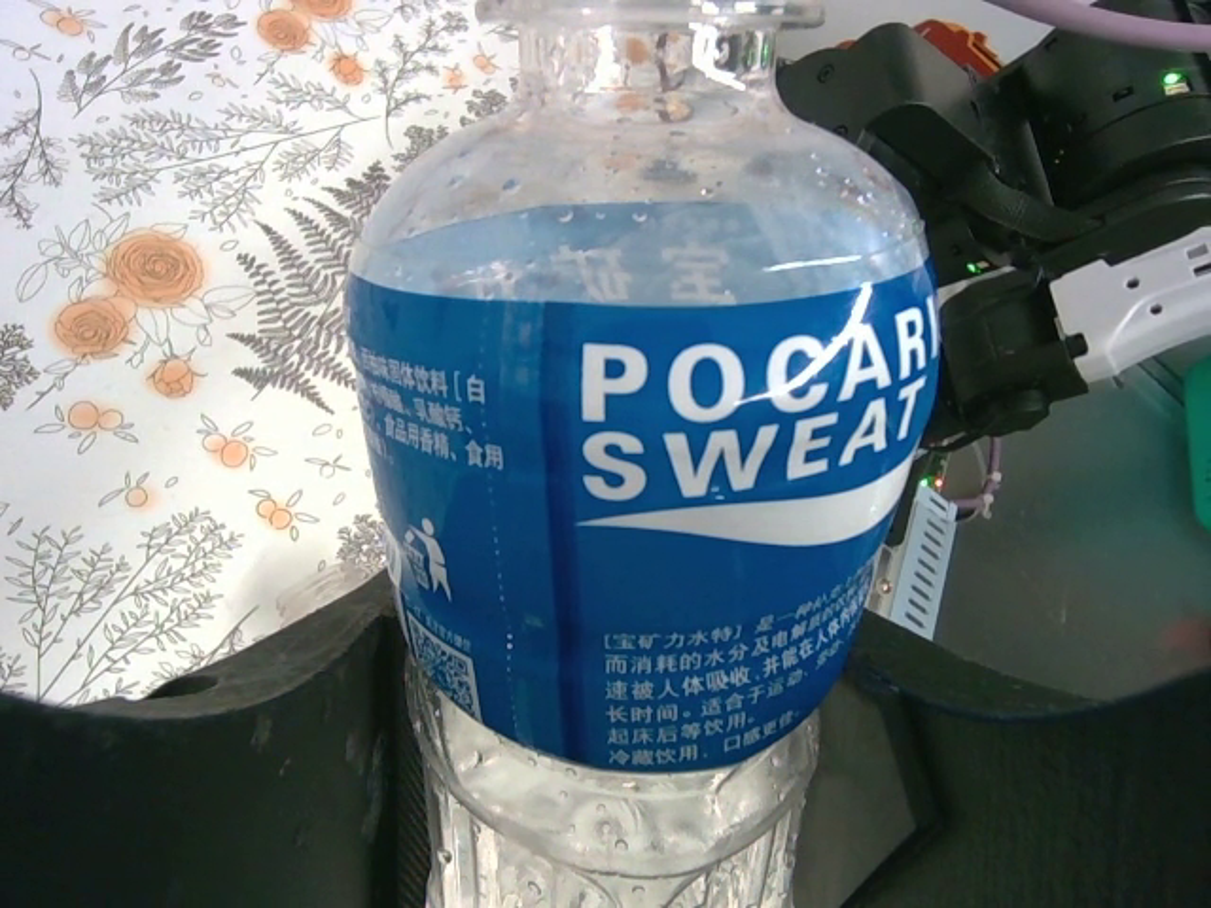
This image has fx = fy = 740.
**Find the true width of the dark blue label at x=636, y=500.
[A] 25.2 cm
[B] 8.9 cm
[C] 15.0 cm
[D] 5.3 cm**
D

